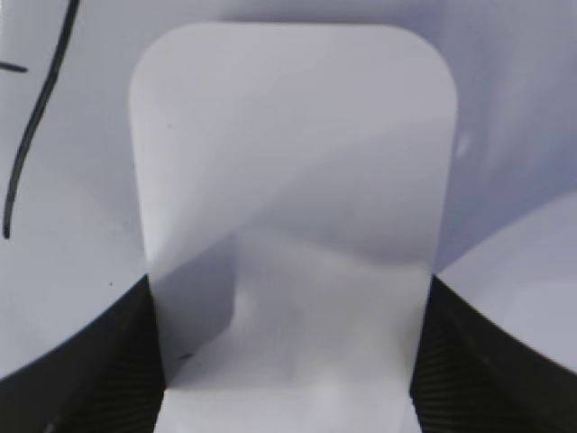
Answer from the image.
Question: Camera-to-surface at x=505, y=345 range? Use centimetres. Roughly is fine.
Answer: Approx. 8 centimetres

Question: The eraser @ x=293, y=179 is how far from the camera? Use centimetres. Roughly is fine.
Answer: Approx. 9 centimetres

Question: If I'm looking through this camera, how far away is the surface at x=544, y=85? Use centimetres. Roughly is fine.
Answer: Approx. 11 centimetres

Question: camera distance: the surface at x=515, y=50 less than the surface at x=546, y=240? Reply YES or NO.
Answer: YES

